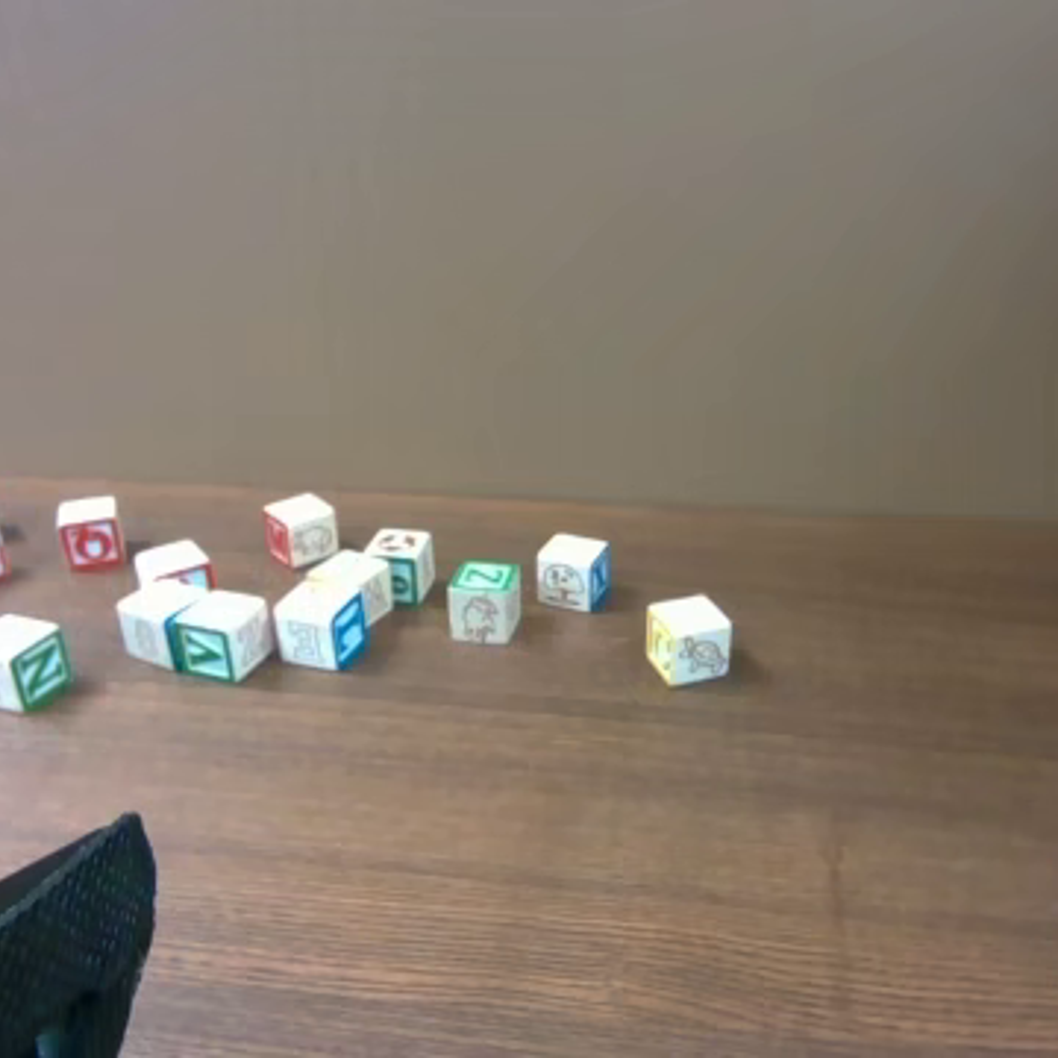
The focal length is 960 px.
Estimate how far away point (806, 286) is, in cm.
57.2
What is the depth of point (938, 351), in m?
0.58
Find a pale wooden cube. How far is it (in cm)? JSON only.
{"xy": [13, 656], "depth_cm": 40.8}
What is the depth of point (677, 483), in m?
0.63
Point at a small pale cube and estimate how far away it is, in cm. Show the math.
Position in the image: (483, 592)
Endpoints: (486, 562), (486, 642)
Size in the image = 642 − 562 = 80 px
Actual size ≈ 4.0 cm
Depth = focal length × actual size ÷ size in the image = 960 × 4.0 ÷ 80 = 48.0 cm
